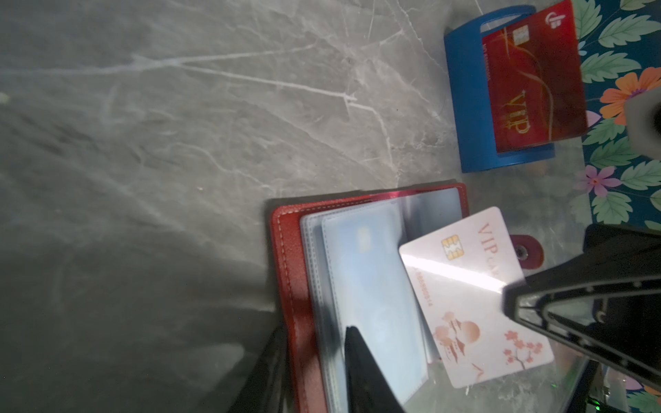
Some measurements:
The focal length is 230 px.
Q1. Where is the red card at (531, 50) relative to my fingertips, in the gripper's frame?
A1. It's 6.2 inches right, 4.3 inches up and 5.2 inches forward.

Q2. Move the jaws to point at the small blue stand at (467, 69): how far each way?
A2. Translate 4.6 inches right and 3.8 inches up.

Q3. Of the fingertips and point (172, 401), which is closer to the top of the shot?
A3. The fingertips are closer to the top edge than point (172, 401).

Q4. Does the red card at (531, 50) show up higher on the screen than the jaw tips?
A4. Yes.

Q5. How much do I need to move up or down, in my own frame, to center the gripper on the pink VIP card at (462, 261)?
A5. 0.4 inches up in the wrist view.

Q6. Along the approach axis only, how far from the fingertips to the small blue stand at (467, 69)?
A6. About 5.5 inches.

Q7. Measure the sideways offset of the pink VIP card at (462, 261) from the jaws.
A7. Approximately 3.0 inches right.

